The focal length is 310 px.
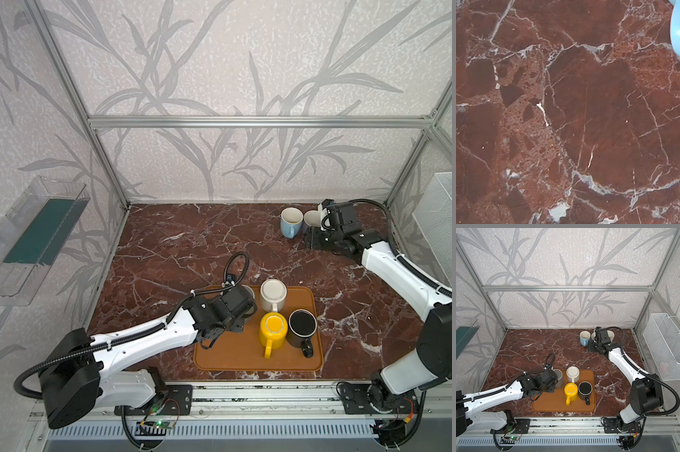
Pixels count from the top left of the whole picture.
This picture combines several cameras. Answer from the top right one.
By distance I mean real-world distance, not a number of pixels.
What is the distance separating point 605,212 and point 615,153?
0.05 m

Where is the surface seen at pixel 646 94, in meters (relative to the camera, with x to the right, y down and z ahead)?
(0.072, -0.014, 0.297)

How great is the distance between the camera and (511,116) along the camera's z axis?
0.39 meters

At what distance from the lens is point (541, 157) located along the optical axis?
13.95 inches

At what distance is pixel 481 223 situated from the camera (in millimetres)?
383

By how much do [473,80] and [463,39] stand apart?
2.17 inches

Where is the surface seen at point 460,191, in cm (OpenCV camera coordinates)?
(-9.9, 7.3, 40.6)

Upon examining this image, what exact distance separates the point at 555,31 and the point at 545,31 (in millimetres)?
13

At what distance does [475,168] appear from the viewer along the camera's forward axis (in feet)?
1.31

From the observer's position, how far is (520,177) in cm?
36.5

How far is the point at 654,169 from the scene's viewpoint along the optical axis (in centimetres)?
28.4

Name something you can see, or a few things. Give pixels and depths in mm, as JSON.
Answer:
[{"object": "red-brown marble tabletop", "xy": [592, 95], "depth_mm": 331}]

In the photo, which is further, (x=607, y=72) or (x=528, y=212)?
(x=528, y=212)

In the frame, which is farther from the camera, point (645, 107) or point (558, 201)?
point (558, 201)

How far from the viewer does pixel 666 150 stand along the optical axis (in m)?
0.28

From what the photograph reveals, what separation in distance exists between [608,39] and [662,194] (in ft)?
0.50

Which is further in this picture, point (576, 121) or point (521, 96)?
point (521, 96)

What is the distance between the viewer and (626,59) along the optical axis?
31.4 centimetres
